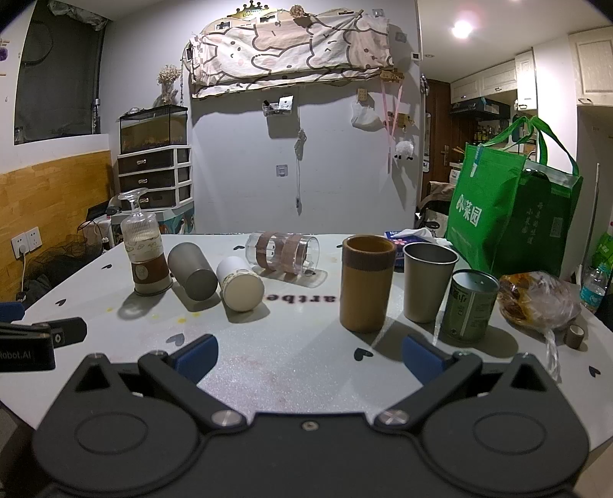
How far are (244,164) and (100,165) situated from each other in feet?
2.834

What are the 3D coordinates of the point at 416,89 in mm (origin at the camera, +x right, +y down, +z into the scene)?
(495, -841, 1108)

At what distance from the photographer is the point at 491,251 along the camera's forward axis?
17.93 inches

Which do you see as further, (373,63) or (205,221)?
(205,221)

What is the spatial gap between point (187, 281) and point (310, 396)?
27.6cm

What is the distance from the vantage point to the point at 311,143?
1.263 meters

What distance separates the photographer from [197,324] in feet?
1.324

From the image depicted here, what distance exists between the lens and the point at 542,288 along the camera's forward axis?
0.365 metres

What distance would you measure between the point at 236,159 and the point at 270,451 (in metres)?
1.428

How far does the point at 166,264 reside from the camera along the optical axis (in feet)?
1.657

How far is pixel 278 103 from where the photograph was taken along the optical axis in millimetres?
1159

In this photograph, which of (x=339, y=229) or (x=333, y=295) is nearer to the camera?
(x=333, y=295)

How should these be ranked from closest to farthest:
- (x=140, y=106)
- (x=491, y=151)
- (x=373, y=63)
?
1. (x=491, y=151)
2. (x=373, y=63)
3. (x=140, y=106)

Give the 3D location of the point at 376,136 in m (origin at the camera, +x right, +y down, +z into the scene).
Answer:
(0.303, -0.610, 1.228)

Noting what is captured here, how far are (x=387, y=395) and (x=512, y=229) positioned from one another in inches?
14.81

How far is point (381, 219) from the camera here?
1.389 m

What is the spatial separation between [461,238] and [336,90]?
38.57 inches

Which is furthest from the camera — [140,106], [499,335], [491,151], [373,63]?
[140,106]

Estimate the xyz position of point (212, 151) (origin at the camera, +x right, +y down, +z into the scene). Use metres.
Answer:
(-0.505, -0.576, 1.286)

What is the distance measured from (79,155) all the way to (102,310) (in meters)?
1.206

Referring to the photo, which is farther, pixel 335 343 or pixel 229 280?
pixel 229 280

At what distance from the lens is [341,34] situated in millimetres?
1005

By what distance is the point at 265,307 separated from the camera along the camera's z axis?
0.451m
